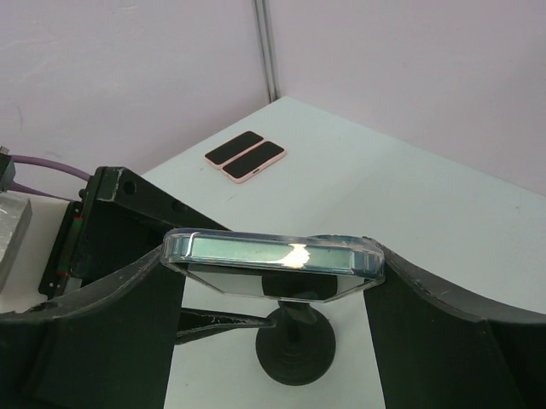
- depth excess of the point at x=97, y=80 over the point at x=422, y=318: 0.62 meters.
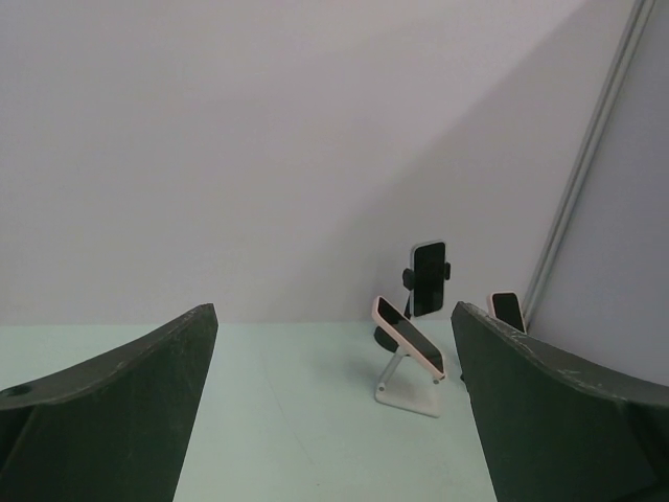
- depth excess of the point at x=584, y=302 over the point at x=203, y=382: 0.82 meters.
